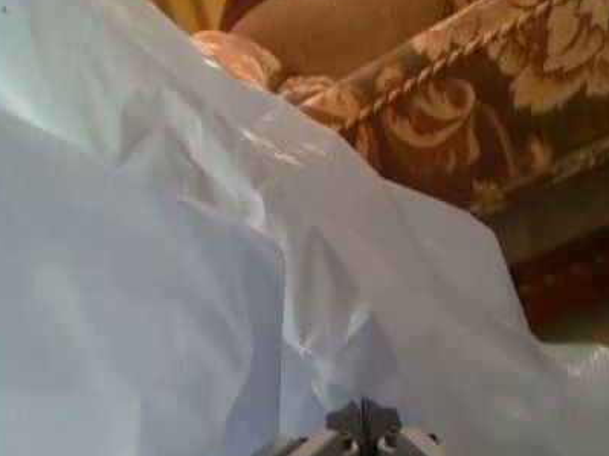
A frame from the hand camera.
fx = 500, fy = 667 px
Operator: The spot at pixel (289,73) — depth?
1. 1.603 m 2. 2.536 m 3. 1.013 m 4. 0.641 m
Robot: 1.
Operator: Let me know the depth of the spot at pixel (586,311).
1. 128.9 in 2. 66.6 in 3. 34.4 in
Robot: 3.
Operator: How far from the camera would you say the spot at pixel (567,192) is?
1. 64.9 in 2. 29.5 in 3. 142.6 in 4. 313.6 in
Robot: 2.
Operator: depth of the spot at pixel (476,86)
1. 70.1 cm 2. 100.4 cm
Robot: 1.
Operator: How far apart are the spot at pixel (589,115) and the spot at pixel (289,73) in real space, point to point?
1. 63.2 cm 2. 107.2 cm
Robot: 2.
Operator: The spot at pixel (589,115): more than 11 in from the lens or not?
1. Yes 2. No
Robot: 1.
